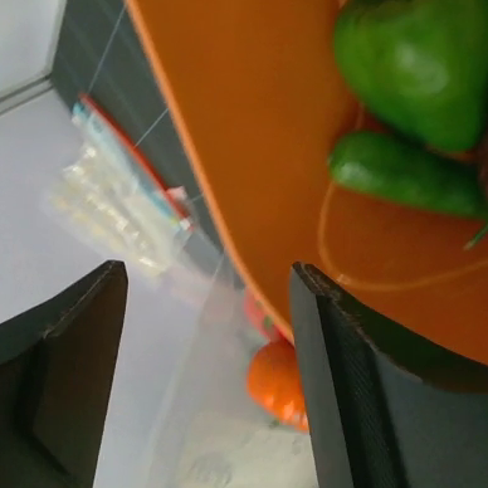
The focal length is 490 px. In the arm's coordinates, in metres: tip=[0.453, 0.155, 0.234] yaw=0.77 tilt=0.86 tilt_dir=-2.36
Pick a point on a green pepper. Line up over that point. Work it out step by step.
Green pepper: pixel (421, 44)
Going straight down, the gripper lands at: (445, 100)
Offset right in the picture ~ -0.015 m
Offset up in the picture ~ 0.020 m
Picture right, in the arm's axes = (cos(yaw), sin(yaw)) = (cos(0.77), sin(0.77)) = (0.718, 0.696)
Picture up, in the arm's axes = (-sin(yaw), cos(yaw)) = (-0.696, 0.718)
Move = offset right * picture right + offset up * picture up = -0.015 * (0.718, 0.696) + 0.020 * (-0.696, 0.718) = (-0.025, 0.004) m
Goal = tip + move = (0.453, 0.155) + (-0.025, 0.004) = (0.428, 0.159) m
Distance to move = sqrt((-0.025)**2 + 0.004**2) = 0.025 m
Lined up already (within 0.02 m)? 0.025 >= 0.02, so no
